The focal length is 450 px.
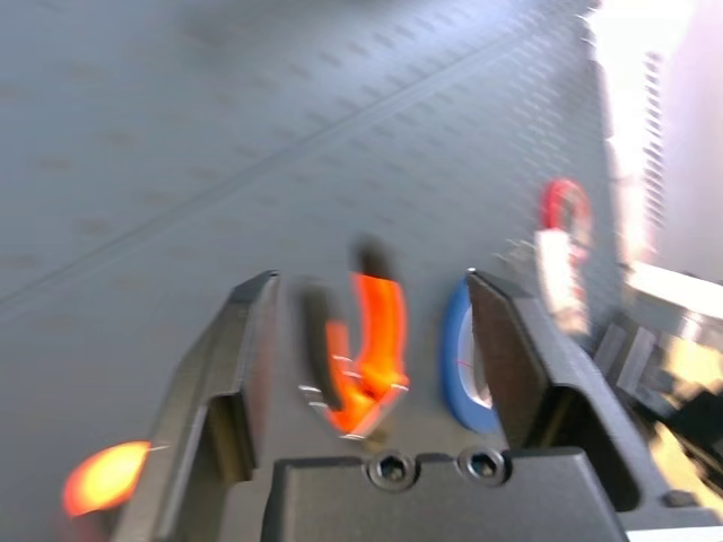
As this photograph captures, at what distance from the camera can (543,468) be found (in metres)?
0.066

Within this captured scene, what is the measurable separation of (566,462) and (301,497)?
40 millimetres

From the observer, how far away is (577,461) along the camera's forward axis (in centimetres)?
6.7

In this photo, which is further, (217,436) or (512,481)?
(217,436)

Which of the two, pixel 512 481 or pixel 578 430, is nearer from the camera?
pixel 512 481

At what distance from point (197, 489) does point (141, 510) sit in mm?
10

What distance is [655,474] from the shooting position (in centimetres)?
7.2

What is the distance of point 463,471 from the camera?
0.066 metres

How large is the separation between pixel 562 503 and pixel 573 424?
34 millimetres

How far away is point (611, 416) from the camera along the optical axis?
0.269ft

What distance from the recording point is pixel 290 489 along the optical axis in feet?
0.210

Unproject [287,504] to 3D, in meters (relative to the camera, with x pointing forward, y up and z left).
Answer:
(0.062, -0.032, 0.010)

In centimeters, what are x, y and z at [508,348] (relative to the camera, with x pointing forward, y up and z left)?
(11.1, -1.9, -3.7)

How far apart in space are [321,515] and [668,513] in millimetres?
52

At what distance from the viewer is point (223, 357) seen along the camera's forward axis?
3.74 inches

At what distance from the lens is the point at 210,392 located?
0.086 meters

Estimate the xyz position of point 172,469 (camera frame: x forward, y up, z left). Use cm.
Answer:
(7.2, -3.2, 3.0)

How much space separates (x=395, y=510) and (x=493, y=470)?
17 millimetres

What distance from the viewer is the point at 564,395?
9.1 cm
